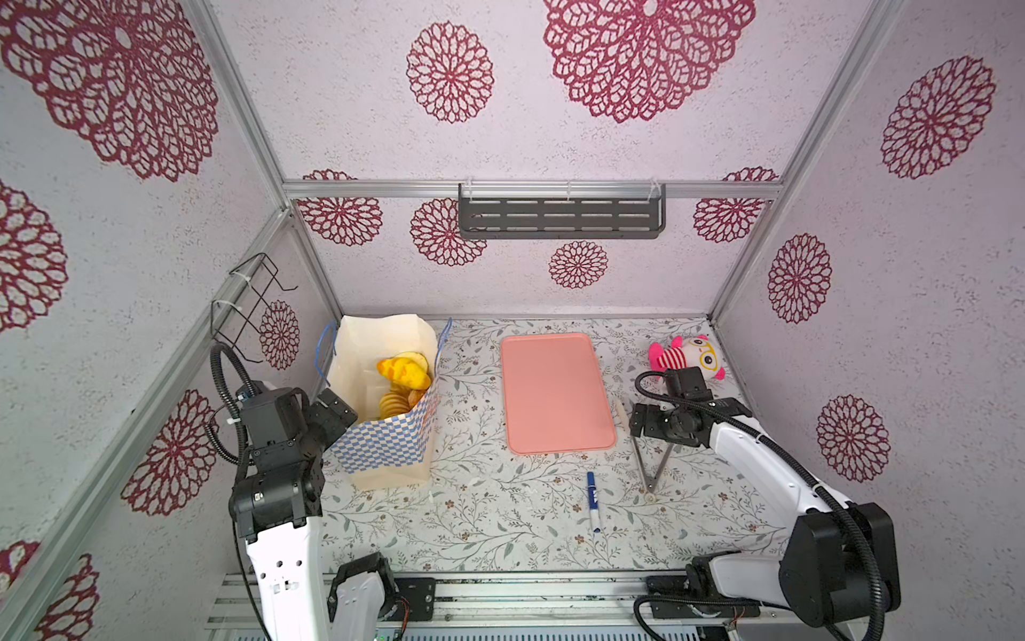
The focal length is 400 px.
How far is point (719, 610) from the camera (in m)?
0.694
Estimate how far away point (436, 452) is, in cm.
95.1
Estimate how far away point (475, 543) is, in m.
0.823
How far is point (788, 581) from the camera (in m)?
0.460
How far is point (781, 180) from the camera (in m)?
0.946
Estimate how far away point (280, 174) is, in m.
0.923
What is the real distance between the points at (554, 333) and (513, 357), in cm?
15.6
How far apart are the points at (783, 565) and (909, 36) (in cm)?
89.1
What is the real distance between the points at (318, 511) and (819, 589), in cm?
55.2
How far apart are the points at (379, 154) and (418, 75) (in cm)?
19.0
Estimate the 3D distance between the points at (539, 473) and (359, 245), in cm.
76.5
